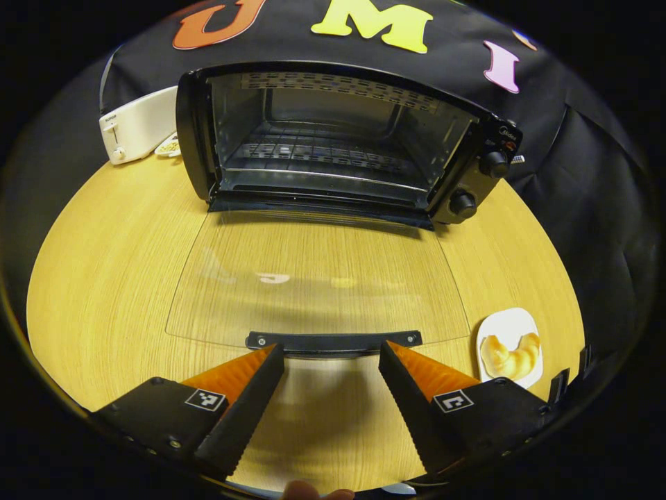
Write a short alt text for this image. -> A gripper reaches toward the open glass door of a black toaster oven on a wooden table.
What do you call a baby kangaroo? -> A joey
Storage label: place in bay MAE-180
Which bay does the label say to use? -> Bay MAE-180
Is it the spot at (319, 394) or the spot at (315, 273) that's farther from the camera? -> My answer is the spot at (315, 273).
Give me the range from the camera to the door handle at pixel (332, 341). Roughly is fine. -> It's 15 cm away.
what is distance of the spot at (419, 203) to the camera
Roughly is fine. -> Roughly 23 cm from the viewpoint.
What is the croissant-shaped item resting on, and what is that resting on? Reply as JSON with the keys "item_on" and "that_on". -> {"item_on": "white dish", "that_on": "wooden table"}
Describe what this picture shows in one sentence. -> A fisheye view shows two gripper jaws in front of an open, empty black toaster oven on a light wooden table, with a white appliance to the left, a curved piece of bread on a white dish to the right, and colorful letters on a dark backdrop.
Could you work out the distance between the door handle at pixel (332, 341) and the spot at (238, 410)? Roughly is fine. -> Estimated: 10 cm.
